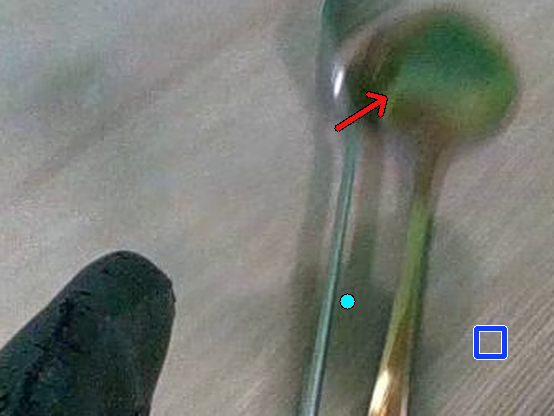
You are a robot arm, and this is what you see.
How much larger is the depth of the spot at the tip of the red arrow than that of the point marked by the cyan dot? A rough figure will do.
about 1 inch
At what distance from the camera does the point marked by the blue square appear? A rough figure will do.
about 6 inches
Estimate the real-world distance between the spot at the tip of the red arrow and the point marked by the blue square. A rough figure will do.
about 3 inches
